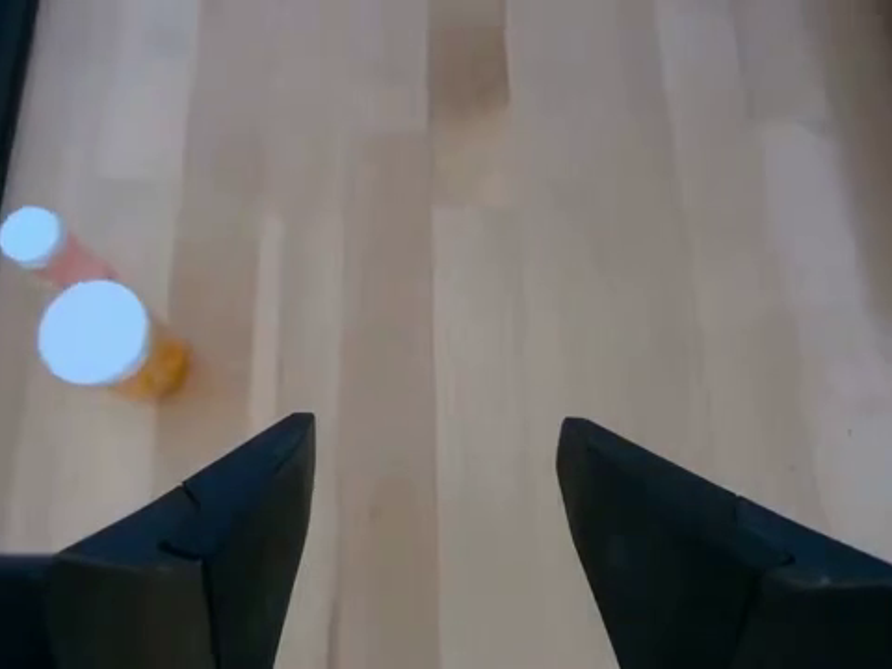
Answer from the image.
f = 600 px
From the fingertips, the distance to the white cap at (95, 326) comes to 0.190 m.
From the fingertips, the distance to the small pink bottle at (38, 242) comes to 0.230 m.
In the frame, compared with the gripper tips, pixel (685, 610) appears lower.
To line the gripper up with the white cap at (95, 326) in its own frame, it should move 0.129 m left and 0.023 m down.
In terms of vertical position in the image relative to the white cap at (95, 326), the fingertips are further down.
